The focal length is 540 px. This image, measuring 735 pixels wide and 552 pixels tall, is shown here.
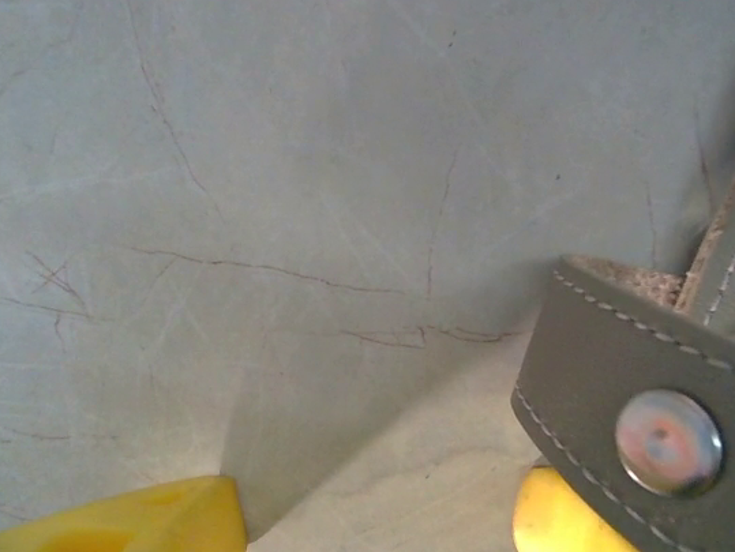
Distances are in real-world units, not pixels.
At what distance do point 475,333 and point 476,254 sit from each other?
1.2 centimetres

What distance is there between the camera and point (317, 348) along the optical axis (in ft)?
0.265

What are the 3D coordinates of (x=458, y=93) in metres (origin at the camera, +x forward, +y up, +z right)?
(0.070, 0.024, 0.012)

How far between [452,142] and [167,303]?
0.048 meters

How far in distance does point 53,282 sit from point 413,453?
0.061m

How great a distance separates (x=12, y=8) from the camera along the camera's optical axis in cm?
7.2

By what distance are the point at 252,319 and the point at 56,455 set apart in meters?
0.043

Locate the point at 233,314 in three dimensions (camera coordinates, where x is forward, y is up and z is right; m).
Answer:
(0.080, -0.006, -0.020)

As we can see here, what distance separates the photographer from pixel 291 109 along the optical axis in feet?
0.238

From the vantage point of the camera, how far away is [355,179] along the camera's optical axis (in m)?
0.074

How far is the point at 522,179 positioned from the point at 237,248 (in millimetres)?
41

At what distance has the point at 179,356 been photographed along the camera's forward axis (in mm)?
83

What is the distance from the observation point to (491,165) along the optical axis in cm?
7.2

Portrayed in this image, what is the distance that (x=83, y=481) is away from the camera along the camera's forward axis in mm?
90

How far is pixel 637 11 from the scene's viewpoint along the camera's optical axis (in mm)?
66

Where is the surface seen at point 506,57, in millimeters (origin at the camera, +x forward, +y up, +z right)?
(69, 28, 18)

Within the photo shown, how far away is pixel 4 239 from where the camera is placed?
80 millimetres

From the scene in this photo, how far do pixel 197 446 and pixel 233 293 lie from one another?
2.7 cm
